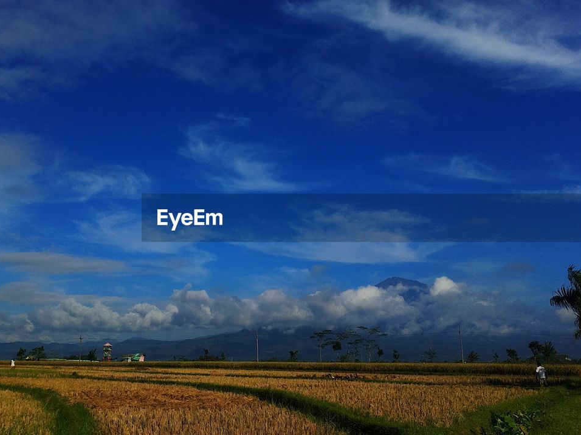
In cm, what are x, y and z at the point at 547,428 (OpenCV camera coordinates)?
(1004, 832, 1950)

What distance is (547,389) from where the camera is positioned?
115 ft

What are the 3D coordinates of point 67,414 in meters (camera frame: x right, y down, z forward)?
(-11.51, 10.17, 23.90)

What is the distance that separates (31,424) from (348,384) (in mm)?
24599

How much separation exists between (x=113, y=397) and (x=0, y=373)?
117 feet

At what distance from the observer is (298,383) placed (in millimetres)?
38131

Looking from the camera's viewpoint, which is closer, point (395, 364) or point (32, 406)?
point (32, 406)

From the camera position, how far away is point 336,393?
30.0 metres

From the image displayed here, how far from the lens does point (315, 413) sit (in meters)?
24.0

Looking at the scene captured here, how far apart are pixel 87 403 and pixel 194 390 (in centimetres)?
913

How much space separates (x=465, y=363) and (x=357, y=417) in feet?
198

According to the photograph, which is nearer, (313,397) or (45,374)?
(313,397)

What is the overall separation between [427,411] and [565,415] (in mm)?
6670

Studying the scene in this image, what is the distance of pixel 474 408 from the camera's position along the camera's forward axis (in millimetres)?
23116

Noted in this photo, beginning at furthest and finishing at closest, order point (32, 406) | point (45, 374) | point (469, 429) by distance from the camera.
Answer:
1. point (45, 374)
2. point (32, 406)
3. point (469, 429)

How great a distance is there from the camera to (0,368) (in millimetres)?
72985

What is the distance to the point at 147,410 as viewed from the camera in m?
23.1

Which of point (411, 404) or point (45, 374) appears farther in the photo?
point (45, 374)

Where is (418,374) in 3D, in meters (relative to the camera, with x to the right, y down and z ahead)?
(15.58, 19.33, 59.81)

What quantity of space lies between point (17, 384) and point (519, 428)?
3815cm

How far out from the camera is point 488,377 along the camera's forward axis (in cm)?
5100

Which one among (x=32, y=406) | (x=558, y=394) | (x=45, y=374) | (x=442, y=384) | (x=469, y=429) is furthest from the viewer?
(x=45, y=374)

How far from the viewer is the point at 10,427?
1948 cm
